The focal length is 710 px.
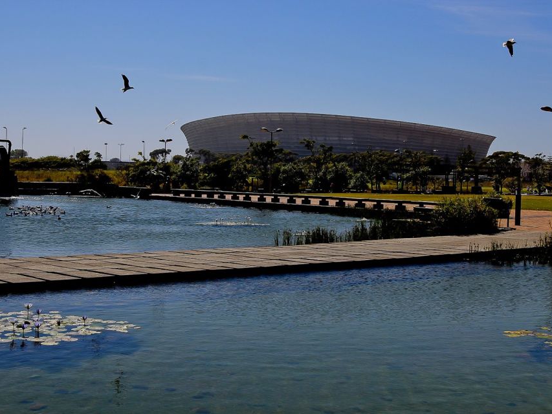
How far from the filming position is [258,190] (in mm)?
67985

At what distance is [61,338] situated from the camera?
7428 millimetres

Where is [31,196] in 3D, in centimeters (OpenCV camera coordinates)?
(-1951, -80, 5659)

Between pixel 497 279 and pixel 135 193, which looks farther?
pixel 135 193

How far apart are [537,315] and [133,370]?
18.2ft

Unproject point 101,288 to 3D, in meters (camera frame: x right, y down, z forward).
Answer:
(-2.50, 1.16, 10.18)

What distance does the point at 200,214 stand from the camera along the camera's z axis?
1416 inches

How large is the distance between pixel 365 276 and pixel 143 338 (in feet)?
17.6

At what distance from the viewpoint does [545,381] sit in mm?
6391

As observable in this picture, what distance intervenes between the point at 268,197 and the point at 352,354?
4420 cm

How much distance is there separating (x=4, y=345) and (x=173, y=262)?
497cm

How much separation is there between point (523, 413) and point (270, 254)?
8143mm

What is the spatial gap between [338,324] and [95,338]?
286 centimetres

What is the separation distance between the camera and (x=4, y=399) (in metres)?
5.66

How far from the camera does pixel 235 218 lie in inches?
1303

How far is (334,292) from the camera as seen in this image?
10.6 meters

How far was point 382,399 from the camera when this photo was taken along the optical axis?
19.3 ft

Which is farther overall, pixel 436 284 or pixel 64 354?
pixel 436 284

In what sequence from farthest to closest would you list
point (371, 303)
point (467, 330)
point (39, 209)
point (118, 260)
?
point (39, 209) → point (118, 260) → point (371, 303) → point (467, 330)

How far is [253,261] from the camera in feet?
40.8

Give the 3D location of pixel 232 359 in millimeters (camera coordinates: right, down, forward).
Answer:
(-421, 1478, 6902)

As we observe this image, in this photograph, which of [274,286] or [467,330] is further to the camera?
[274,286]

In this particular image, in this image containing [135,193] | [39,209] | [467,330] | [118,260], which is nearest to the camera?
[467,330]
